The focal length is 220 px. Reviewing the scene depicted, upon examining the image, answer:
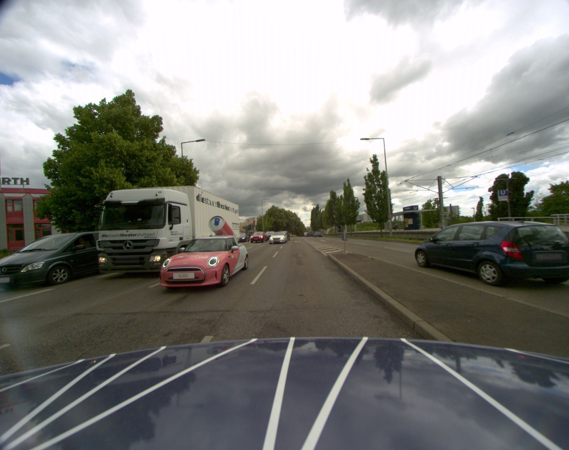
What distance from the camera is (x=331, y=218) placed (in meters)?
46.9

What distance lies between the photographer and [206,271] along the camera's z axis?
18.4 feet

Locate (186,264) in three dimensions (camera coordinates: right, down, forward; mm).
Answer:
(-2590, 1037, 5795)

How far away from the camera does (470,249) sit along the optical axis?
551 cm

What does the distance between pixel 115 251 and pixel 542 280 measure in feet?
38.1

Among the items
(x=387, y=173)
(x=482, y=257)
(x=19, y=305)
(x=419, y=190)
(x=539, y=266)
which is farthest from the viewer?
(x=419, y=190)

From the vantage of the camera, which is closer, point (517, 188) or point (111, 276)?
point (111, 276)

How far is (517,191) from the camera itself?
1493 inches

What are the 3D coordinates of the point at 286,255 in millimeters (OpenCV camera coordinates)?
(182, 1949, 13892)

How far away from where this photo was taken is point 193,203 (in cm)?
990

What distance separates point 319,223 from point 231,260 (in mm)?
58840

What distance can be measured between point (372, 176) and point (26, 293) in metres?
28.2

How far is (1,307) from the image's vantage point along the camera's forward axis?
5637 mm

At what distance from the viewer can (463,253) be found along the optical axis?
5.81 m

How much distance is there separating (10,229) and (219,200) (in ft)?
98.8

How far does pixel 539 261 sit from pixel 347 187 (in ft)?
113

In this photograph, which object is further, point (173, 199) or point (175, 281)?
point (173, 199)

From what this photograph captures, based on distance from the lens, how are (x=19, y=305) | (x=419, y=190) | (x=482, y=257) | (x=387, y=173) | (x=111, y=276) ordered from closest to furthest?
(x=482, y=257) < (x=19, y=305) < (x=111, y=276) < (x=387, y=173) < (x=419, y=190)

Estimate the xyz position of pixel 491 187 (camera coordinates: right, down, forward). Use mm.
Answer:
(40473, -7314, 40465)

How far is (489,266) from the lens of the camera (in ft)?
16.4

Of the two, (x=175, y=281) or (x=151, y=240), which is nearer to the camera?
(x=175, y=281)

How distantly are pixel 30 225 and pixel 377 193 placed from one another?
135ft

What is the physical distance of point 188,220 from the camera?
31.1 ft
